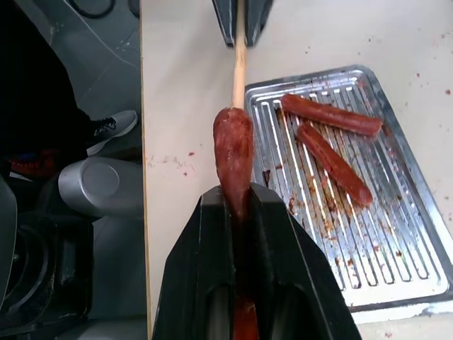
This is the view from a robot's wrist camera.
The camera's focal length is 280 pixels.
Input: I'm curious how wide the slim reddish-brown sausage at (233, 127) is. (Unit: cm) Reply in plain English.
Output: Edge to edge, the slim reddish-brown sausage at (233, 127) spans 1.2 centimeters.
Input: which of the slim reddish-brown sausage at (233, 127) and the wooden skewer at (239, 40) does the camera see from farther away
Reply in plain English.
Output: In terms of distance to the camera, between the slim reddish-brown sausage at (233, 127) and the wooden skewer at (239, 40) the larger belongs to the wooden skewer.
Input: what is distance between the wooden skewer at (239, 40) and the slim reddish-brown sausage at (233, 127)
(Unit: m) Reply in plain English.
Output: The wooden skewer at (239, 40) and the slim reddish-brown sausage at (233, 127) are 0.050 meters apart.
